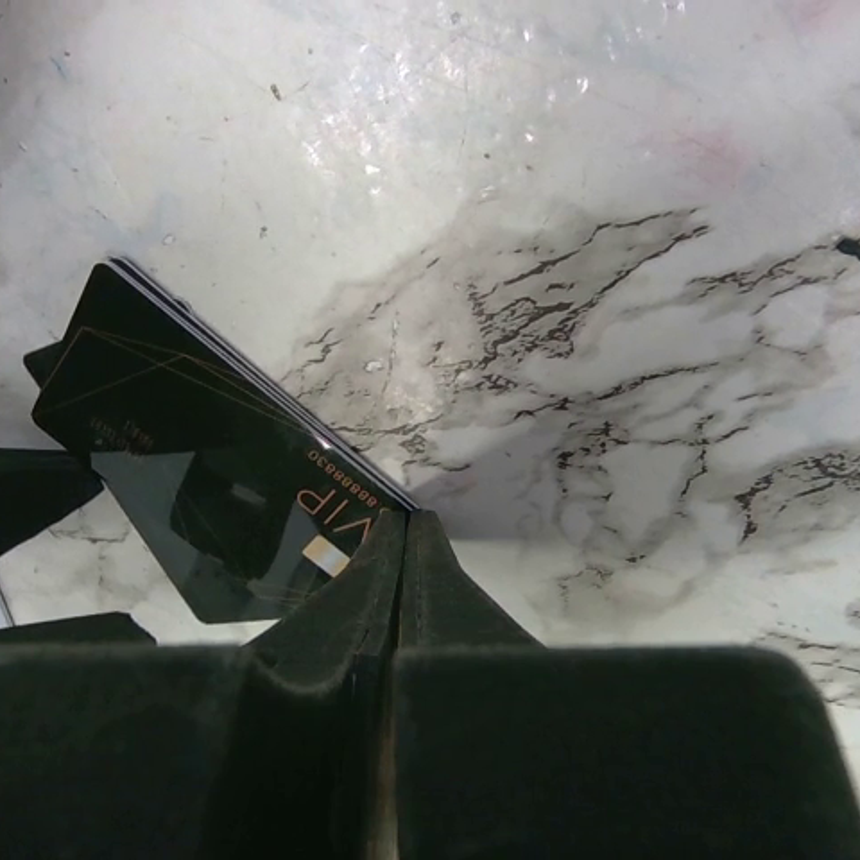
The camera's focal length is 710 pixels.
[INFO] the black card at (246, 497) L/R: left
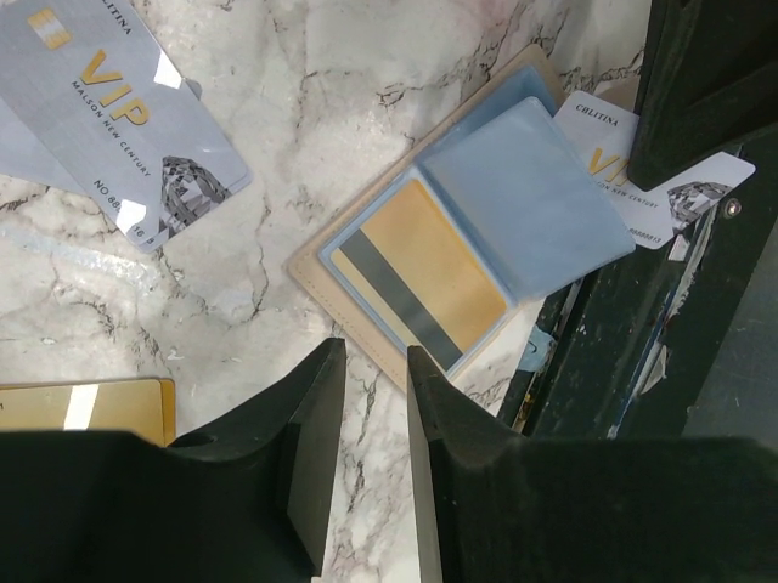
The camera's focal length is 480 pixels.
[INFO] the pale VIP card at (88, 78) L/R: left
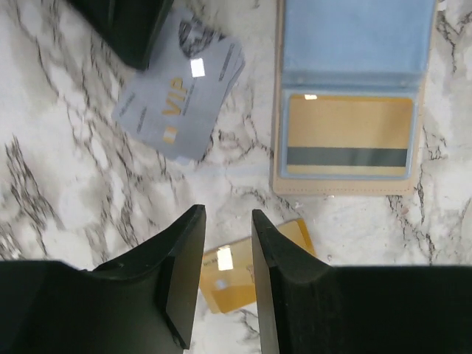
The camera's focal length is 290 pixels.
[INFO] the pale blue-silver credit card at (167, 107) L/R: left
